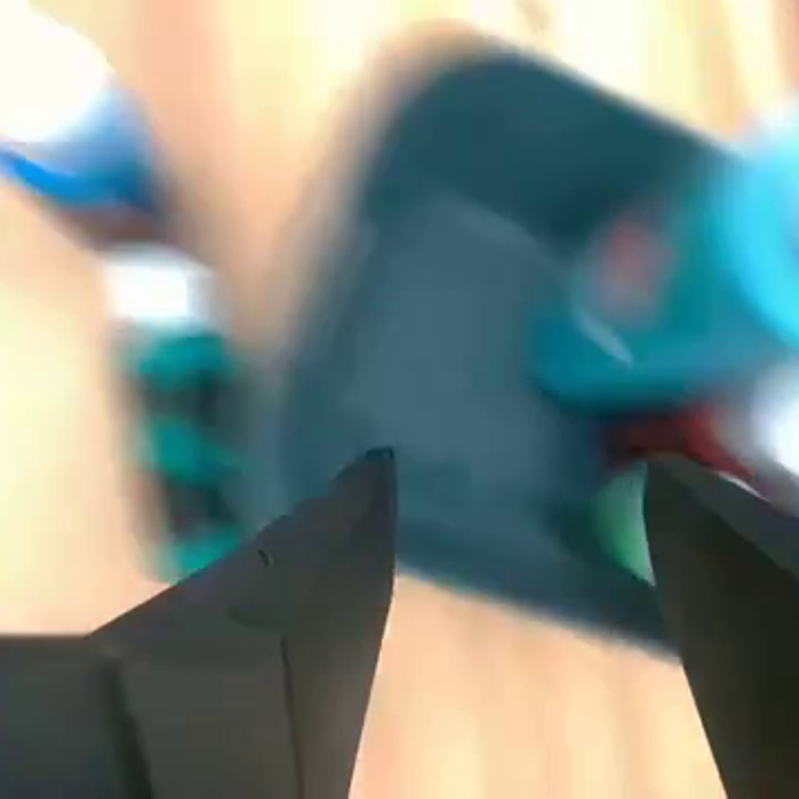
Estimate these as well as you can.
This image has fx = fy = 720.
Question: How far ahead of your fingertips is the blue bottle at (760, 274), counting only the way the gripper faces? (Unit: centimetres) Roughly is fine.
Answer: around 5 cm

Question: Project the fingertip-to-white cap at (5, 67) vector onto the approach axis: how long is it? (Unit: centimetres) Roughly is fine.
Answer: around 6 cm

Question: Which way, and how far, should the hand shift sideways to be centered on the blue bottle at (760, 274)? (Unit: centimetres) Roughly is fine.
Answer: right: 5 cm

